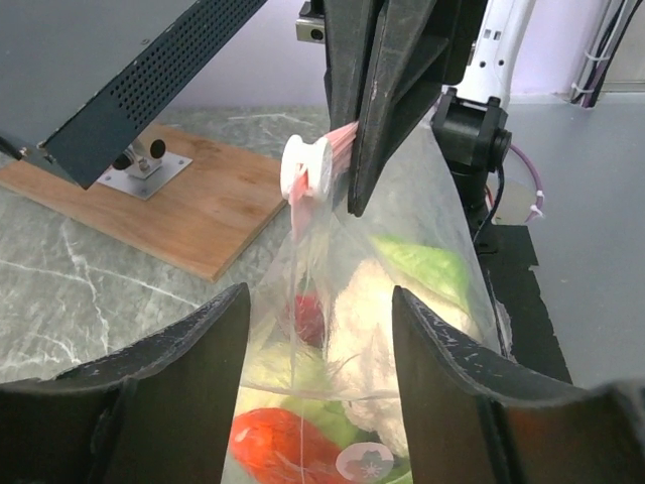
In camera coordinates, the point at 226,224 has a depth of 22.2 inches.
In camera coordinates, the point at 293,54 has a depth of 28.9 inches.
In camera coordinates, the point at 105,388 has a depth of 2.4 inches.
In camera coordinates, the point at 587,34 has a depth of 26.6 inches.
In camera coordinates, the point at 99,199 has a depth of 24.3 inches.
